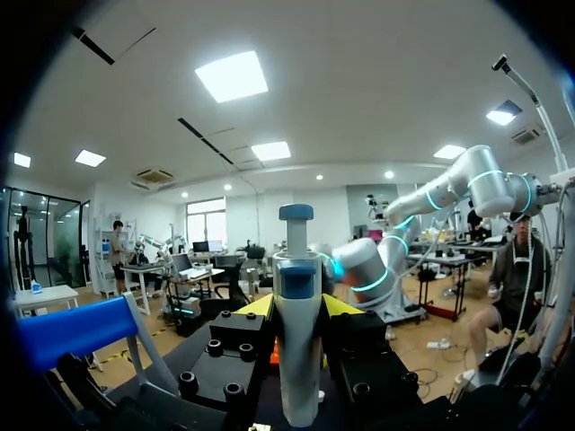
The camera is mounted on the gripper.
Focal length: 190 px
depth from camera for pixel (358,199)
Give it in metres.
That's 5.377 m.
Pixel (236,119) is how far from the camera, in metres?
About 2.115 m.
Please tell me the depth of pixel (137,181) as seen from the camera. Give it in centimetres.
Looks like 318.3 cm.
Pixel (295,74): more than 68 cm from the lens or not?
Yes.
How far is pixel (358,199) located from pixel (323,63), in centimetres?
Somewhere around 442.5 cm.
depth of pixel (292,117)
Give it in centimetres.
Looks like 223.2 cm.
